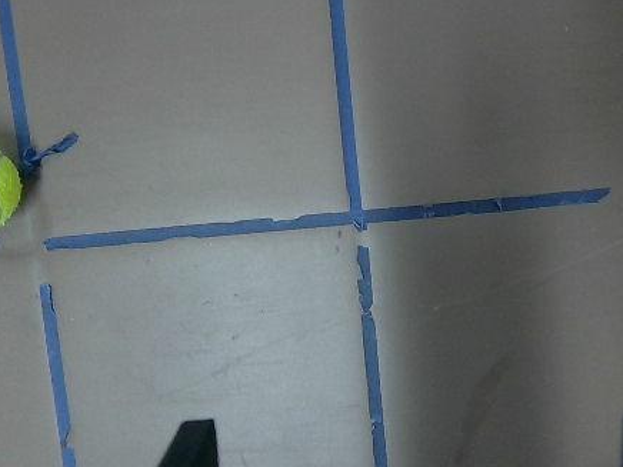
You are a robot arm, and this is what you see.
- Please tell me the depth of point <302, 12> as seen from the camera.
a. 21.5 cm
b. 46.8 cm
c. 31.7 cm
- b. 46.8 cm
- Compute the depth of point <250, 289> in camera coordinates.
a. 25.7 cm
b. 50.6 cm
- b. 50.6 cm
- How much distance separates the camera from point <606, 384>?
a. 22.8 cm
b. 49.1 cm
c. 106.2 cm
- b. 49.1 cm
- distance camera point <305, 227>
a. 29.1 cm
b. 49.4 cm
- b. 49.4 cm
